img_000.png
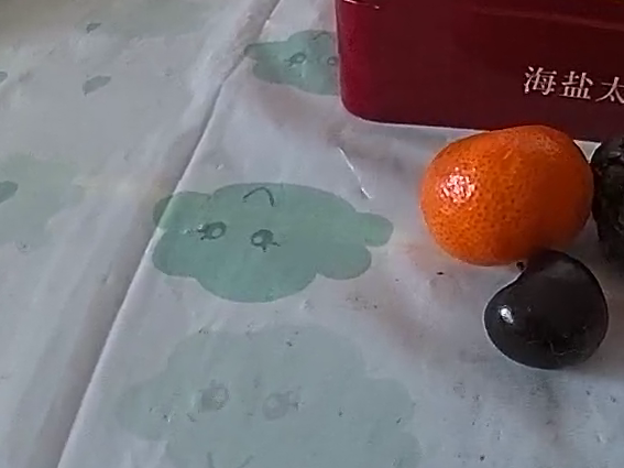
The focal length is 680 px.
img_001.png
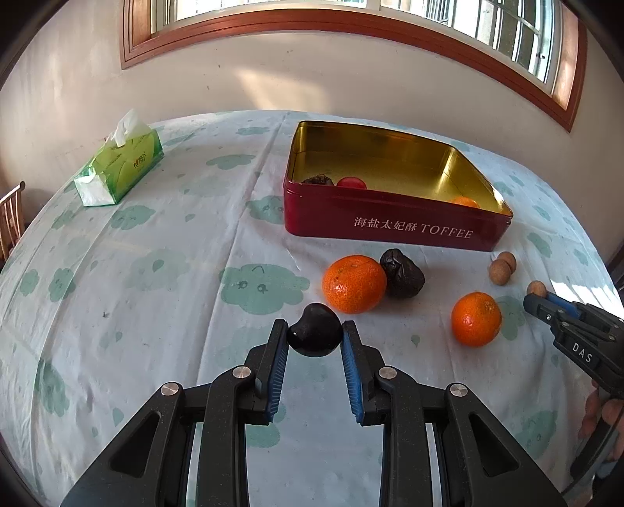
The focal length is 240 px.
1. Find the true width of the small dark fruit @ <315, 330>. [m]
0.023 m
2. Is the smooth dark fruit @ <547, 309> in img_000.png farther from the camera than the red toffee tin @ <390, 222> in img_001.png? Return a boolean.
False
